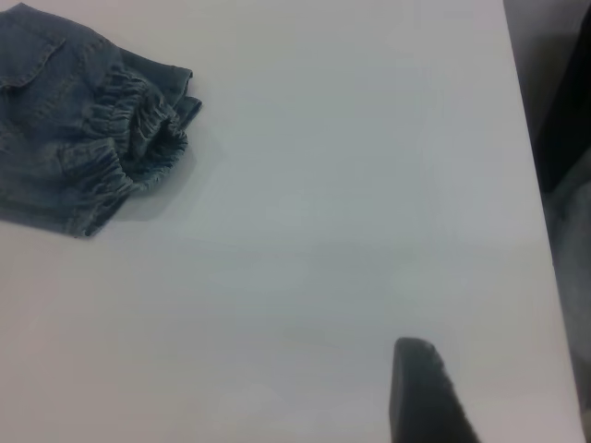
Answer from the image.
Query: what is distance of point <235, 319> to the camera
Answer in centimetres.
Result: 43 centimetres
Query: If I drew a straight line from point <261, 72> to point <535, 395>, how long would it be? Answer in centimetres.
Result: 38 centimetres
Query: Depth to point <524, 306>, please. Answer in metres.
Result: 0.43 metres
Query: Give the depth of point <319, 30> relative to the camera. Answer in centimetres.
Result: 60 centimetres
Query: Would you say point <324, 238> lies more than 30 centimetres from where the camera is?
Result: yes
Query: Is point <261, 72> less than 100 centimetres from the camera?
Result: yes
